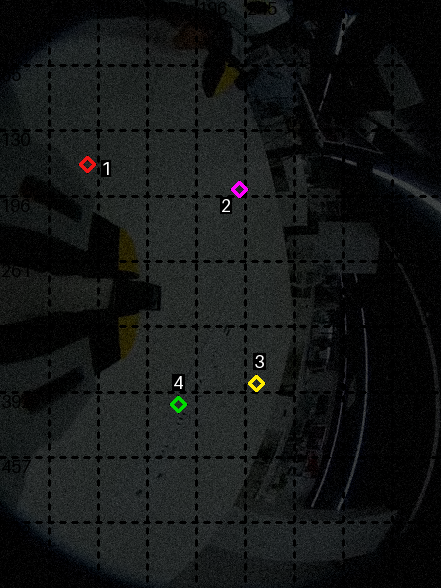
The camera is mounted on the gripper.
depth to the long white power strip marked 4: 18 cm
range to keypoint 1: 9 cm
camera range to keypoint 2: 30 cm
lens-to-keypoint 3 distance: 42 cm
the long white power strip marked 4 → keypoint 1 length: 23 cm
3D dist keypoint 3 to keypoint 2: 41 cm
